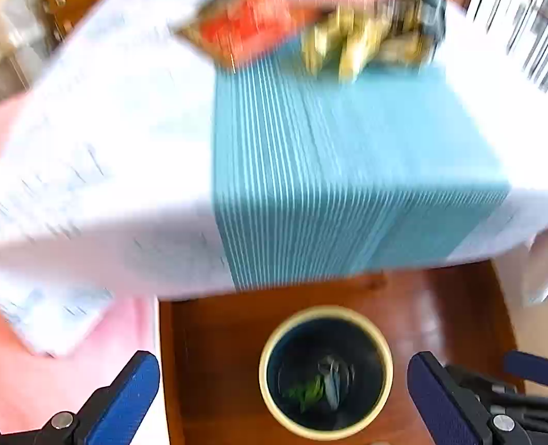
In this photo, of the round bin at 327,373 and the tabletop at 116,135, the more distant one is the round bin.
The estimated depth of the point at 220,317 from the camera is 79.9 cm.
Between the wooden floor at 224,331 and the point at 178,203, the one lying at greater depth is the wooden floor at 224,331.
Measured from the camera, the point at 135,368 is 8.8 cm away.
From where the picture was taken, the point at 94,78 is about 28.2 cm away.
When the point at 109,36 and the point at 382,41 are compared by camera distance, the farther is the point at 109,36.
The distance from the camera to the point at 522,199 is 22.0 cm.
